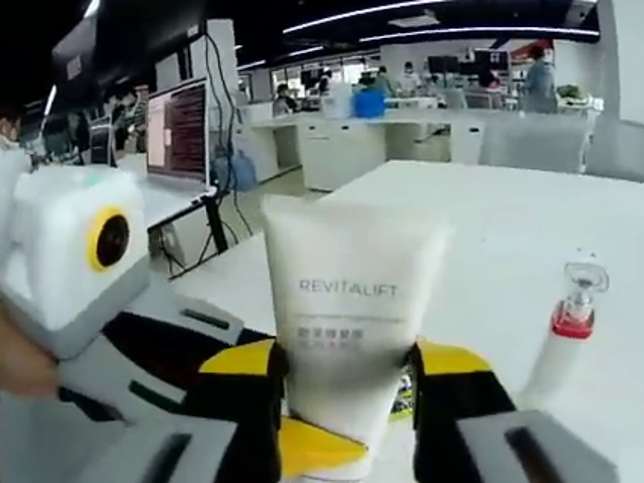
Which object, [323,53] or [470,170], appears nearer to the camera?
[470,170]

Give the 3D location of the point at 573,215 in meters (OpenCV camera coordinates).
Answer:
(0.588, -0.042, 0.577)

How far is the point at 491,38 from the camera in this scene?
4280 millimetres

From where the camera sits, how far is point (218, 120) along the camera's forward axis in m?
3.808

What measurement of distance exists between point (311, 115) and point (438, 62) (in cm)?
289.3

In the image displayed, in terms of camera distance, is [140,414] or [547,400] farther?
[547,400]

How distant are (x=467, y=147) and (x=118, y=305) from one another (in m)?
2.412

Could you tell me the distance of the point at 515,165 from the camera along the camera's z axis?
105.5 centimetres

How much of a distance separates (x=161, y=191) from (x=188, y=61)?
0.329 metres

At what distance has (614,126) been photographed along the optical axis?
1.144 metres

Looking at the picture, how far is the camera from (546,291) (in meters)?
0.396

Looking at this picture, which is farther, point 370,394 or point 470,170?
point 470,170

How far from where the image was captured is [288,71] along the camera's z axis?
5.216 meters

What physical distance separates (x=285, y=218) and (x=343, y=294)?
3.1 cm

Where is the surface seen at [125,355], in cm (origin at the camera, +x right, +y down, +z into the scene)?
(-9.1, 5.5, 12.0)

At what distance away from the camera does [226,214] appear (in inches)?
121.76

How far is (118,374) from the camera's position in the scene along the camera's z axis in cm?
10.8

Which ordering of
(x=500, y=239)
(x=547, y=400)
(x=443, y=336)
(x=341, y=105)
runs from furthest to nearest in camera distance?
(x=341, y=105) → (x=500, y=239) → (x=443, y=336) → (x=547, y=400)

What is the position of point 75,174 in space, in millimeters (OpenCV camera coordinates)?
(-106, -24, 104)

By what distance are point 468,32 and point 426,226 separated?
245.86 inches

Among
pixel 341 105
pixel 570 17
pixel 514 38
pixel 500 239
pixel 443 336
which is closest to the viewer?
pixel 443 336

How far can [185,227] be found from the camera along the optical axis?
2059 millimetres

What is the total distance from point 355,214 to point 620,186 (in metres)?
1.089
